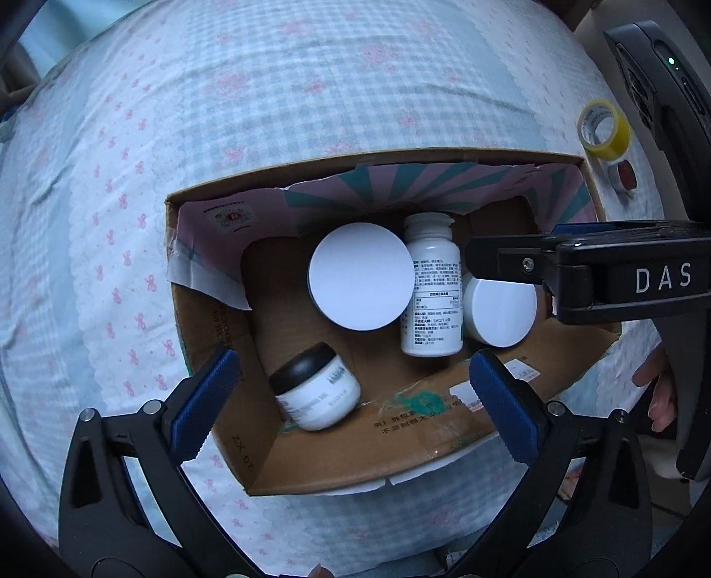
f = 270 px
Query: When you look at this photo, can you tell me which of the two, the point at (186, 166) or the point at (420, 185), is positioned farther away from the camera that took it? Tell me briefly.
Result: The point at (186, 166) is the farther one.
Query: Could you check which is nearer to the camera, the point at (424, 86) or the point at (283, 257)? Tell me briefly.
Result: The point at (283, 257), by the look of it.
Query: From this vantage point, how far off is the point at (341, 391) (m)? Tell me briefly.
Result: Maybe 0.165 m.
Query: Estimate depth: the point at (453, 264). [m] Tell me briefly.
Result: The depth is 0.187 m.
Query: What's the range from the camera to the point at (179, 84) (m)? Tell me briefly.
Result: I'd say 0.205 m.
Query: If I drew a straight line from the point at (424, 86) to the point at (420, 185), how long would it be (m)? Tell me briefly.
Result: Close to 0.164 m.
